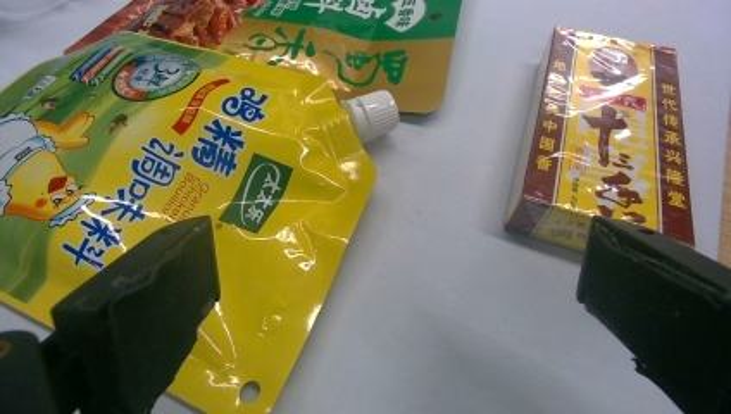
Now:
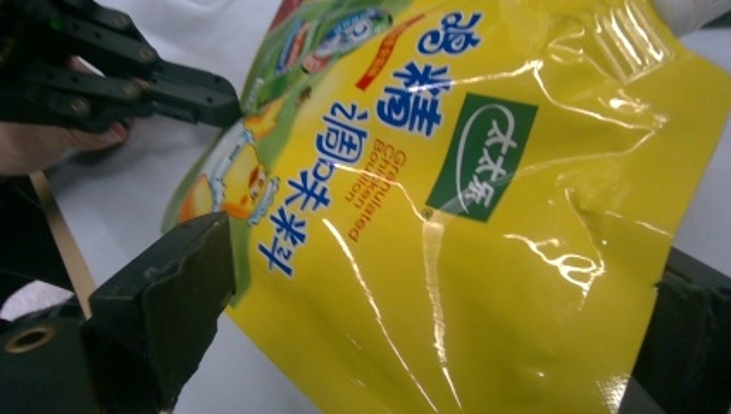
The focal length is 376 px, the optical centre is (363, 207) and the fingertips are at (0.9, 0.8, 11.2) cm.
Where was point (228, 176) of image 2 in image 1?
[14, 177]
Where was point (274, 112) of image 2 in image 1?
[84, 128]
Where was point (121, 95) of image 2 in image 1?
out of view
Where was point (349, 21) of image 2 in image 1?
[162, 57]
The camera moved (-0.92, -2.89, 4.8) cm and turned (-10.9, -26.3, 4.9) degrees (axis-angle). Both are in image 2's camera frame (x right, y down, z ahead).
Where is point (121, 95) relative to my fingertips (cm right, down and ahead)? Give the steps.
Match in image 1: out of view, so can't triangulate
Estimated depth ≈ 17.3 cm
Right of the camera ≈ -11.3 cm
Down from the camera ≈ -5.2 cm
Offset = (right, down, depth) - fingertips = (-11.3, -5.2, 17.3) - (0.9, 0.8, 11.2) = (-12.2, -6.0, 6.1) cm
Between the fingers? no
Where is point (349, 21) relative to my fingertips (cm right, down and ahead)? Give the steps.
Match in image 1: (162, 57)
Lens distortion: small, but the shift is too small to rely on once the turn is undone
Estimated depth ≈ 14.1 cm
Right of the camera = (x - centre x) * depth / focal length = (349 - 363) * 14.1 / 376 = -0.5 cm
Down from the camera = (y - centre y) * depth / focal length = (21 - 207) * 14.1 / 376 = -7.0 cm
Offset = (right, down, depth) - fingertips = (-0.5, -7.0, 14.1) - (0.9, 0.8, 11.2) = (-1.4, -7.8, 2.9) cm
Between the fingers? no
